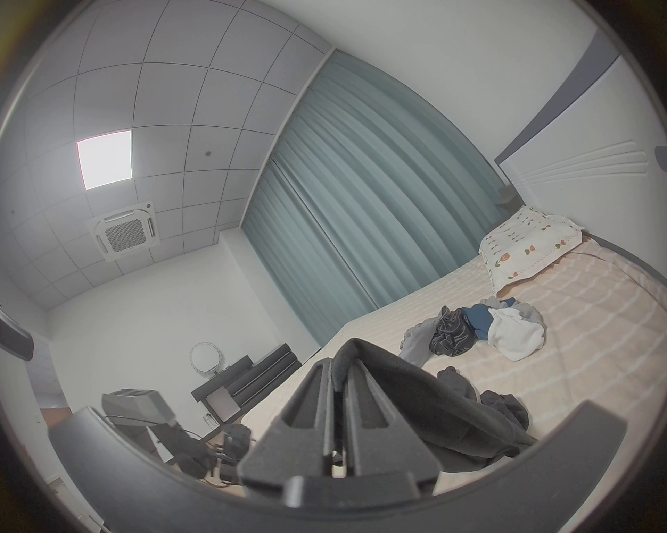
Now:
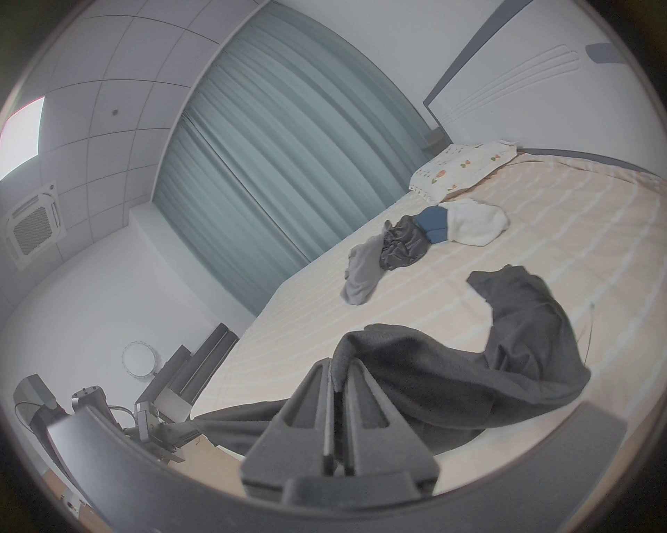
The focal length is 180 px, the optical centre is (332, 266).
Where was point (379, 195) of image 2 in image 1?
[450, 250]
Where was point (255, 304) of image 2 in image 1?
[321, 334]
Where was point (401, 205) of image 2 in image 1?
[468, 272]
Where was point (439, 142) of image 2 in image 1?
[512, 201]
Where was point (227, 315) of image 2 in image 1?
[292, 337]
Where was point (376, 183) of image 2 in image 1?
[447, 239]
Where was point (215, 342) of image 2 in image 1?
[277, 359]
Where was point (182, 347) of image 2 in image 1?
[247, 357]
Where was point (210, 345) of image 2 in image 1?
[271, 360]
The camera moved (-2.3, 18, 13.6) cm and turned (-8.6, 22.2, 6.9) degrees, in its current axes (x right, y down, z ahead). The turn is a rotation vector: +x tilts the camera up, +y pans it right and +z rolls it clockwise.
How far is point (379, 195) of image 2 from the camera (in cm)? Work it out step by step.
Same point in image 1: (450, 250)
Lens distortion: too large to triangulate
Depth by eye ≈ 150.1 cm
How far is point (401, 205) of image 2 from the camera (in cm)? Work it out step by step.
Same point in image 1: (468, 272)
Lens distortion: too large to triangulate
Depth by eye ≈ 105.1 cm
